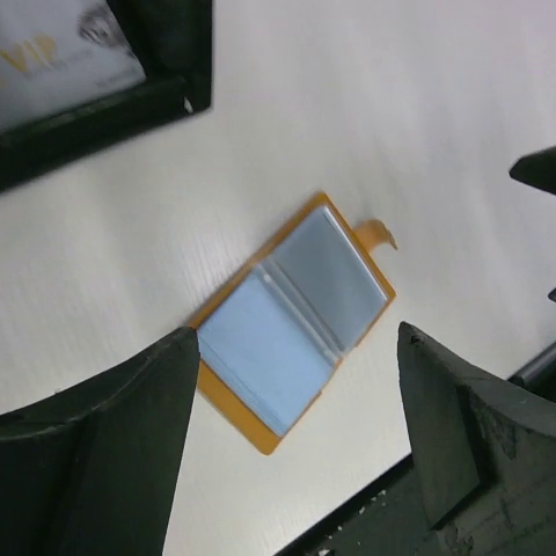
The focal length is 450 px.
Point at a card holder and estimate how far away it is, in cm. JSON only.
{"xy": [278, 329], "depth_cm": 29.9}
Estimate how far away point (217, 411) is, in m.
0.282
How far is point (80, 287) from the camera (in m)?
0.243
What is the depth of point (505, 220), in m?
0.452
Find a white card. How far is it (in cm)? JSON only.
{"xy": [36, 58], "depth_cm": 22.7}
